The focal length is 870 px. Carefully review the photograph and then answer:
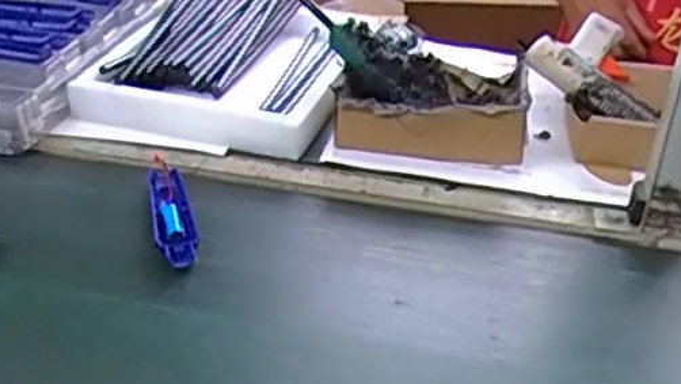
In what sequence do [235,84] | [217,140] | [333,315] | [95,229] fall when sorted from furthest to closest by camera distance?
[235,84] > [217,140] > [95,229] > [333,315]

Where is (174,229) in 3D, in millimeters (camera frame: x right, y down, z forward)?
(-157, 36, 808)

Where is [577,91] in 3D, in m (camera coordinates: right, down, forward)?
(0.266, -0.114, 1.001)

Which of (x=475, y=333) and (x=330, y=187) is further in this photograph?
(x=330, y=187)

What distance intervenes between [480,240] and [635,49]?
51.8cm

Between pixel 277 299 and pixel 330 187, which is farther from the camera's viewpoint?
pixel 330 187

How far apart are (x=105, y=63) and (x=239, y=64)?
169mm

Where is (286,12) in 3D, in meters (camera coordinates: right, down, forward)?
(-0.074, -0.246, 1.184)

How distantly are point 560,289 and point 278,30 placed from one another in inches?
21.83

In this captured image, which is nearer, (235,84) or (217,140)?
(217,140)

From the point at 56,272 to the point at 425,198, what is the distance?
37.6 cm

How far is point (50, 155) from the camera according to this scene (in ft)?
3.062

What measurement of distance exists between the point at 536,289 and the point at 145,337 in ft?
1.150

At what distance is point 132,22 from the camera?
1.110 m

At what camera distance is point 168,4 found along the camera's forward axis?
1.188 metres

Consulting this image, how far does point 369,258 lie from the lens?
0.815 m

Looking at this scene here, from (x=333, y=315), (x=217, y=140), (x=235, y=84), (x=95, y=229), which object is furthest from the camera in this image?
(x=235, y=84)

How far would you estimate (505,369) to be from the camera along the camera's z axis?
697 millimetres

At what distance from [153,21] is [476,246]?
1.800ft

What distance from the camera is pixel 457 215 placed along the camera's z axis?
0.888m

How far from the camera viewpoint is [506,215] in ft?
2.913

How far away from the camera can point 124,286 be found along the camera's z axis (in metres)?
0.769

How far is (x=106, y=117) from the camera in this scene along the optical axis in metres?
0.964
